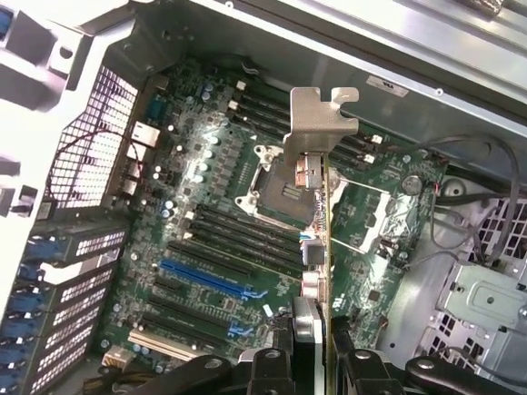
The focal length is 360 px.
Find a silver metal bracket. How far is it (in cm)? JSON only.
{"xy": [318, 123], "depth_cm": 13.1}
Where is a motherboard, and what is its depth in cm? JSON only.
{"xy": [214, 258], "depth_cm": 36.7}
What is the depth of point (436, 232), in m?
0.387
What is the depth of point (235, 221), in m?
0.367
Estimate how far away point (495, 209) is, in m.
0.372
